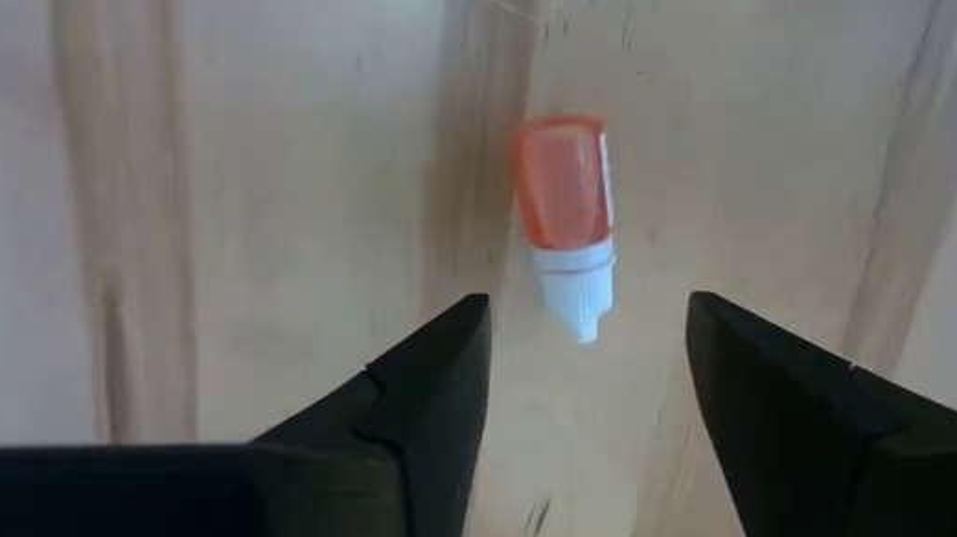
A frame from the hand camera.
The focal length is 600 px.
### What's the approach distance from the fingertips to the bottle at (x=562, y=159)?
2.4 centimetres

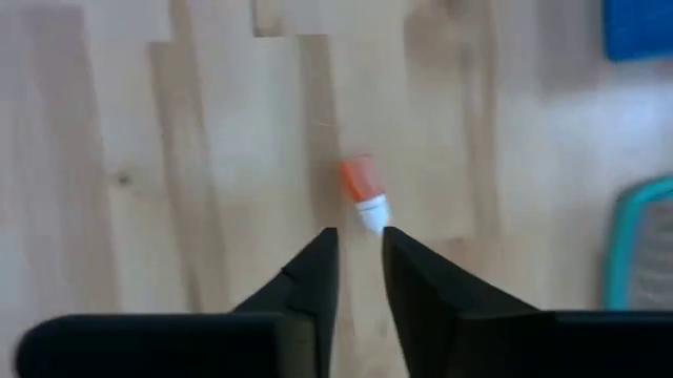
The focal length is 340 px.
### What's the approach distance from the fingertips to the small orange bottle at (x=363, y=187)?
8.4 centimetres

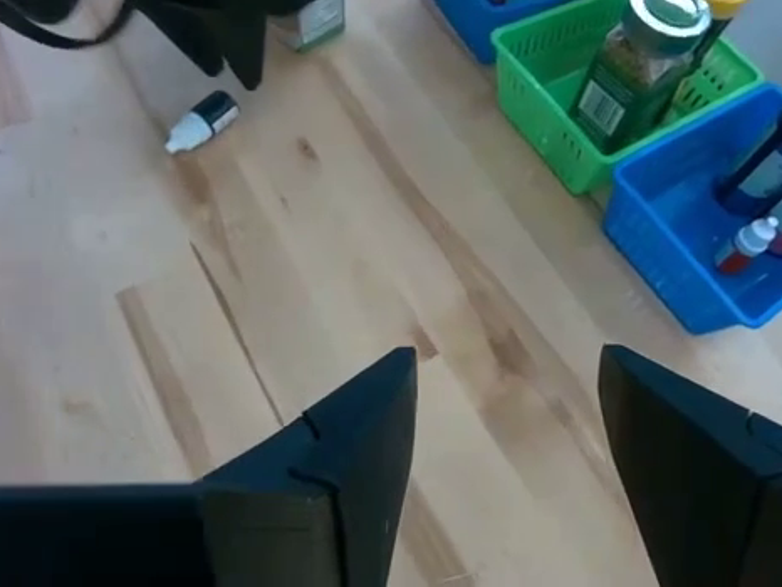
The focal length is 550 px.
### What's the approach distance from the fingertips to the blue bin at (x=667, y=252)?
18.9 centimetres

